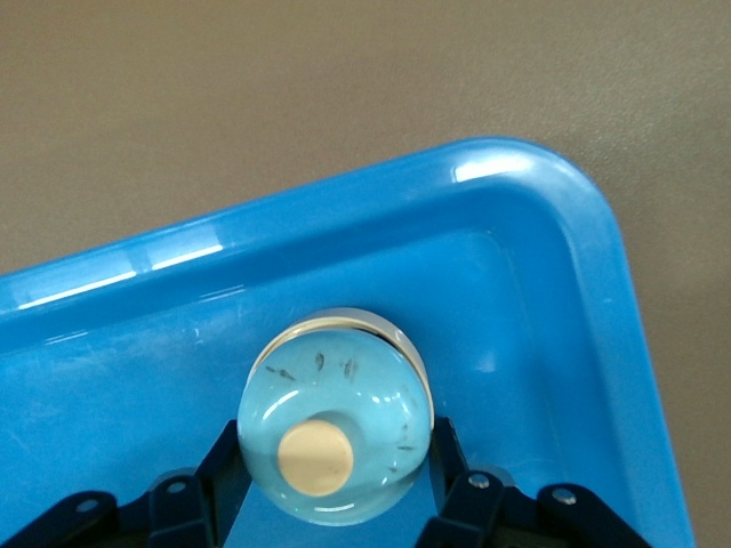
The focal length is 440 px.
Going straight from point 31,55 to the light-blue bell @ 332,424 covers 0.174 m.
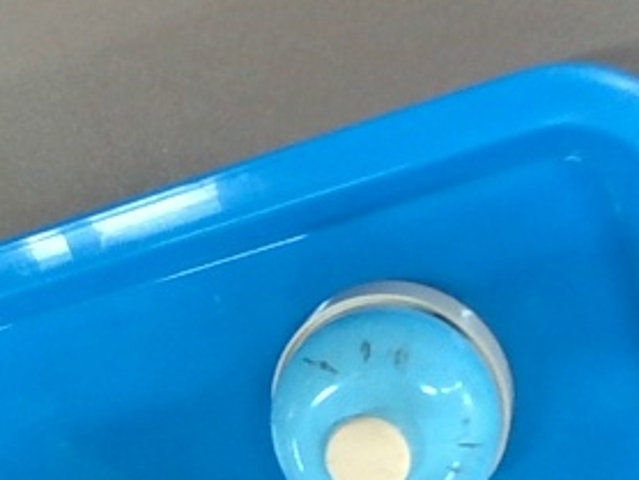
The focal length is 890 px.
Going straight from point 490,219 to the light blue bell @ 389,407 covers 0.058 m.
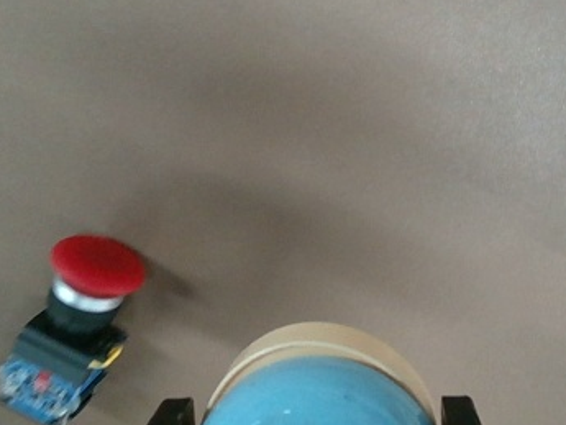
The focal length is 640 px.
Going straight from point 10,335 to the push button @ 73,320 covers 0.058 m.
